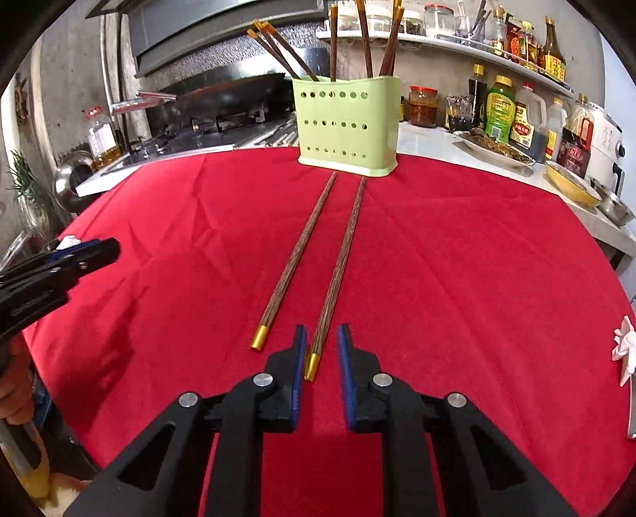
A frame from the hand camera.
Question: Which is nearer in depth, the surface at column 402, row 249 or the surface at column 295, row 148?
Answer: the surface at column 402, row 249

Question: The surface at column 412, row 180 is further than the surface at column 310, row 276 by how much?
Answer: ~11.4 centimetres

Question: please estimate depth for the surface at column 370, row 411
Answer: ~6.6 centimetres

